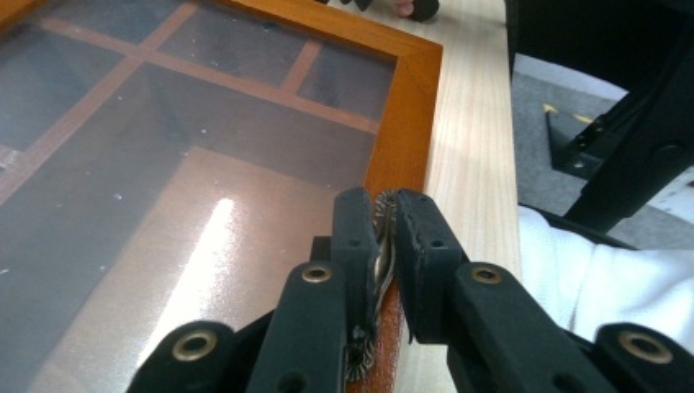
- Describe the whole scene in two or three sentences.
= A black two-jawed gripper pinches a small, shiny metallic item with ridged edges above the orange-brown frame of a glossy panel. The panel lies on a light wooden surface, and a bit of a hand shows at the top edge. To the right are white fabric, black equipment and a grey floor.
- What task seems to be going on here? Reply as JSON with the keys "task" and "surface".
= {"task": "handling a small metallic piece with ridged edges using a gripper", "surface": "a wood-framed panel on a light wooden table"}
- Please compare the spot at pixel (87, 177) and the spot at pixel (125, 313) and say which is nearer to the camera.
= spot at pixel (125, 313)
- Seen from the camera, which is farther off, the spot at (598, 277) or the spot at pixel (233, 320)?
= spot at (598, 277)
- Does the gap between the lens and the spot at pixel (557, 297) exceed 600 millimeters?
= No
- In this picture, how far from the camera is the spot at pixel (110, 361)? Use mm. Number only.
= 125
